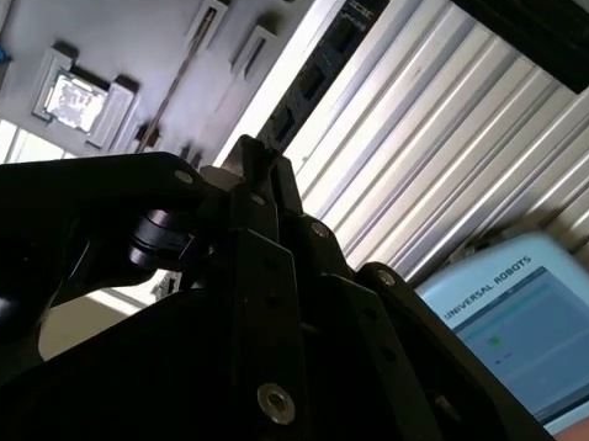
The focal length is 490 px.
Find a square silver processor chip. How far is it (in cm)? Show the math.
Position in the image: (74, 102)
Endpoints: (52, 91), (99, 114)
Size in pixels = √((99 − 52)² + (114 − 91)²) = 52 px
Physical size ≈ 3.5 cm
Depth = focal length × physical size ÷ size in pixels = 490 × 3.5 ÷ 52 = 33.0 cm
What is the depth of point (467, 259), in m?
0.373
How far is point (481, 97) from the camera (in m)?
0.343
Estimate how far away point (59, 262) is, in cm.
7.3
